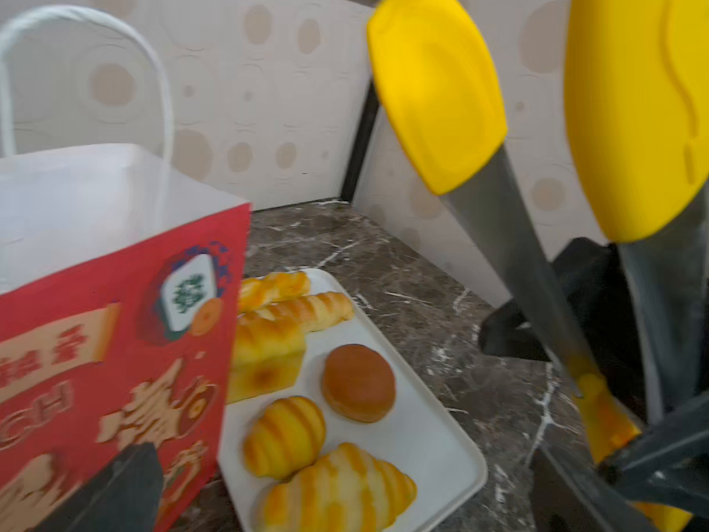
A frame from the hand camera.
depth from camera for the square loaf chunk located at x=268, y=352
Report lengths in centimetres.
43 cm
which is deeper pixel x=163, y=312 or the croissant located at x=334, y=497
the croissant located at x=334, y=497
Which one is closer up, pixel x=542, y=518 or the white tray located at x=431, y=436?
pixel x=542, y=518
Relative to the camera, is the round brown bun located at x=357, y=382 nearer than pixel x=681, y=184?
no
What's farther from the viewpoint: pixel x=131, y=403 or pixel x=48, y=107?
pixel x=48, y=107
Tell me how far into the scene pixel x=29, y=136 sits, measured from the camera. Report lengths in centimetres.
50 cm
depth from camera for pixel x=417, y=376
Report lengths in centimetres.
53 cm
